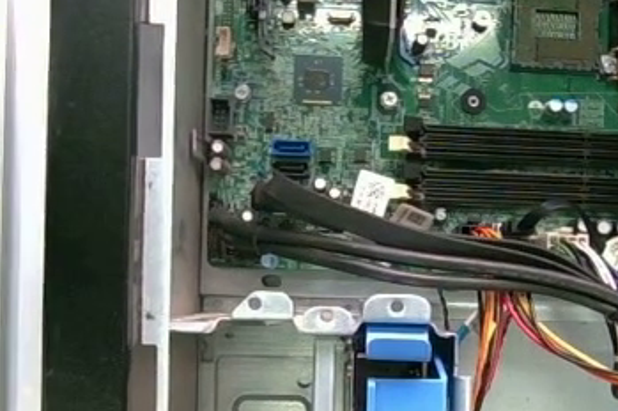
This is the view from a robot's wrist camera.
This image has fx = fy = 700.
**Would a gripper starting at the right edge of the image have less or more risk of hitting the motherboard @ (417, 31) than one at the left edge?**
more

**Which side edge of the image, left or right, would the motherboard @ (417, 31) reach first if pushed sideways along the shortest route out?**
right

